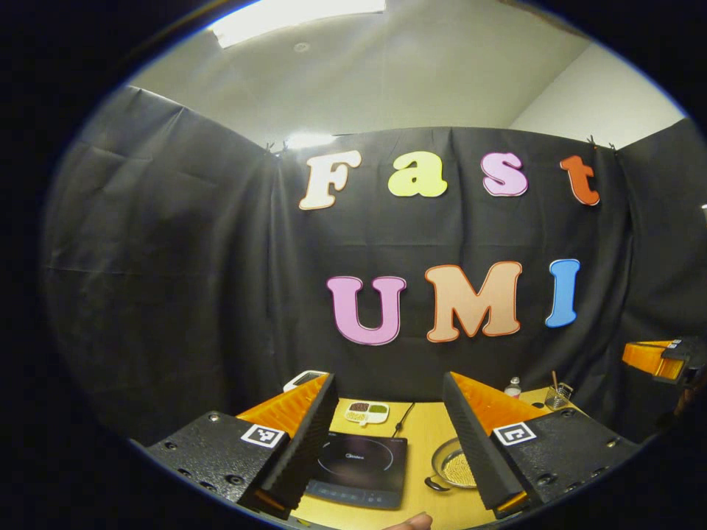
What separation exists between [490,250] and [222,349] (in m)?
1.04

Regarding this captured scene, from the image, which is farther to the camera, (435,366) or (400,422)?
(435,366)

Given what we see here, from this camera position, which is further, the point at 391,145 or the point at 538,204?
the point at 391,145

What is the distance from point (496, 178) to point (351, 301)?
74.9cm

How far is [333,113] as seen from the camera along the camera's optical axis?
1.49m

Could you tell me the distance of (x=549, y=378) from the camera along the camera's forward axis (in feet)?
1.94

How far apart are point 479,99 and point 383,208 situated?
1.48 m

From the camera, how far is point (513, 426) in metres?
0.05

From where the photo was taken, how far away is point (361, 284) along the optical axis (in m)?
0.84

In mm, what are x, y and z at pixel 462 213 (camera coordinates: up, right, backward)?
(208, 372, -731)

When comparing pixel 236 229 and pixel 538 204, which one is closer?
pixel 538 204

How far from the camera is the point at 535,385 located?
0.61 metres

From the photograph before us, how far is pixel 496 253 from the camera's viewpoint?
68.5cm

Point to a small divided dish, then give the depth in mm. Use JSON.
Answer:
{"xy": [367, 412], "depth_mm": 707}

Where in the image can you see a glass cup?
(557, 397)

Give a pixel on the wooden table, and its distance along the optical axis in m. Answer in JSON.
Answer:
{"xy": [426, 430], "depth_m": 0.564}

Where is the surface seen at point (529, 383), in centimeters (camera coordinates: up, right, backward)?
(-54.1, 67.5, -62.1)

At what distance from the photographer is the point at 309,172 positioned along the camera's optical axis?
38.02 inches

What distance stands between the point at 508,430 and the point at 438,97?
77.10 inches

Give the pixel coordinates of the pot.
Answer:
(455, 470)

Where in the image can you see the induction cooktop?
(359,467)

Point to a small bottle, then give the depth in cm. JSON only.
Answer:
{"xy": [512, 386], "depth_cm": 52.9}

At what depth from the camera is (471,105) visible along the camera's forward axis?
124.2 centimetres
